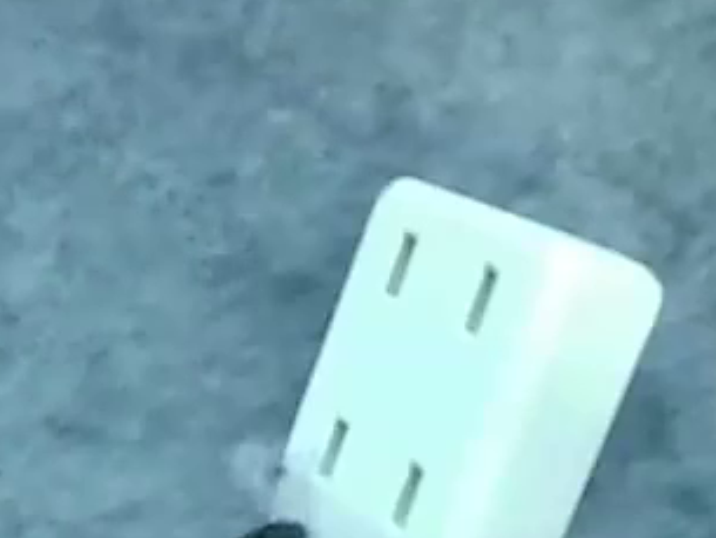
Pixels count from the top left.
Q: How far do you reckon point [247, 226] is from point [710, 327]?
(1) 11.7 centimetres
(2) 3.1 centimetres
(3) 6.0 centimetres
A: (3) 6.0 centimetres
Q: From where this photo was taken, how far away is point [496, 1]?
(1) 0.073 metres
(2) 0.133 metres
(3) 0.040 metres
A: (2) 0.133 metres
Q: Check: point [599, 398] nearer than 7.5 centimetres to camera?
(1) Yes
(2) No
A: (2) No
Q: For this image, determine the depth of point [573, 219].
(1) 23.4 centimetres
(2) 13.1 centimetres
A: (2) 13.1 centimetres
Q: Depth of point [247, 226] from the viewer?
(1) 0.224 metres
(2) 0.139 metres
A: (2) 0.139 metres
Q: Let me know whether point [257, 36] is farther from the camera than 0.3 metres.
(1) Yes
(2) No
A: (2) No
